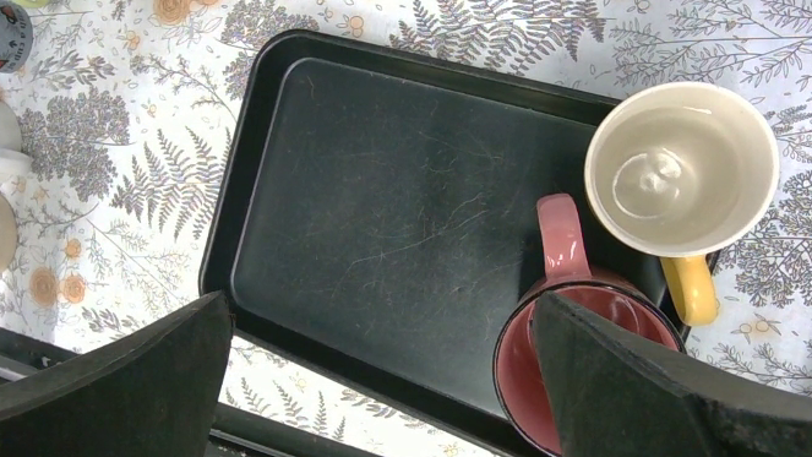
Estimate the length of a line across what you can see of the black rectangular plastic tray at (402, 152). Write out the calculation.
Physical size ≈ 23.9 cm
Opposite edges: (409, 412), (493, 73)
Apparent size = √((493 − 409)² + (412 − 73)²) = 349 px
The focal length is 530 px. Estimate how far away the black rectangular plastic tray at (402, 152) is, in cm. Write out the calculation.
Distance from the camera = focal length × physical size / apparent size = 530 × 23.9 / 349 = 36.3 cm
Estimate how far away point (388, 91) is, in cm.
39.5
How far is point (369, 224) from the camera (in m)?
0.404
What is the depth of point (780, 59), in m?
0.313
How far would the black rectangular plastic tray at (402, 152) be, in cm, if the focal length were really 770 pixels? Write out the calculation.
Distance from the camera = focal length × physical size / apparent size = 770 × 23.9 / 349 = 52.7 cm
